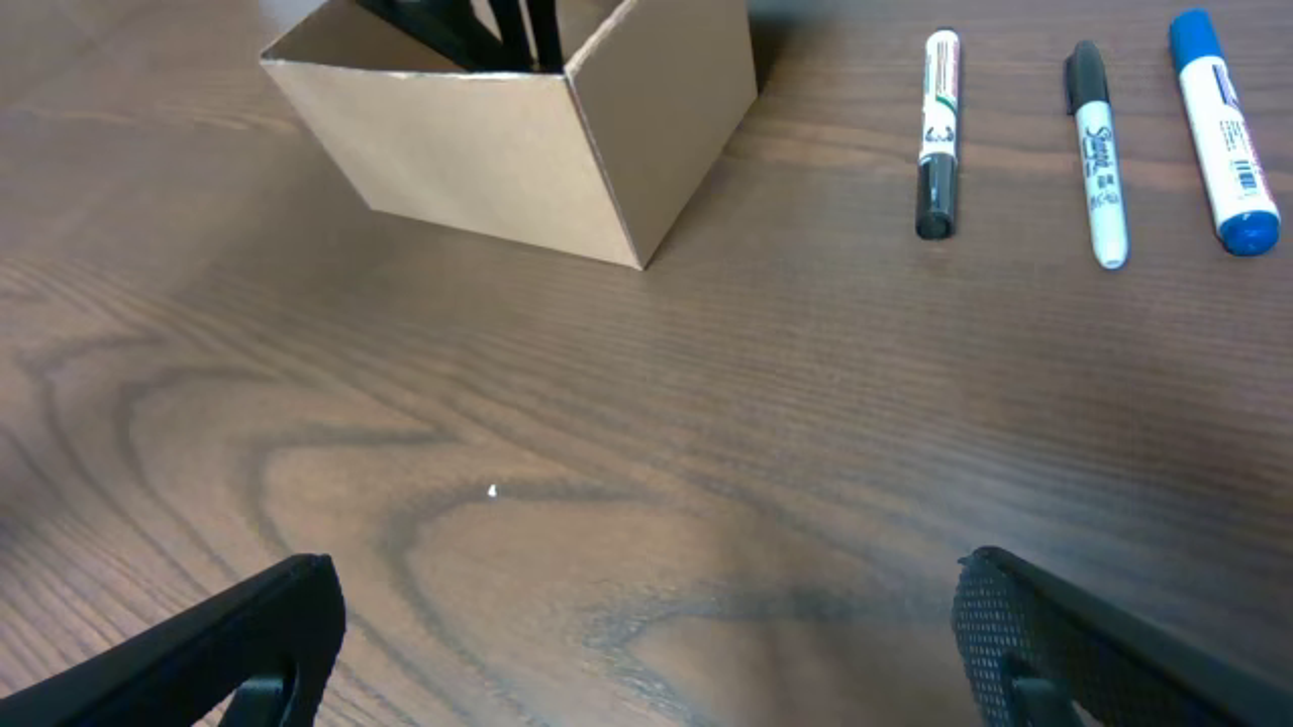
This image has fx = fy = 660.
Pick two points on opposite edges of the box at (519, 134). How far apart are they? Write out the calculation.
True size ~ 21.2 cm
Edges: (316, 134), (730, 134)
Apparent size = 730 - 316 = 414 px
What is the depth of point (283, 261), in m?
0.382
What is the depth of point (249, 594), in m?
0.077
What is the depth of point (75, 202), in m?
0.512
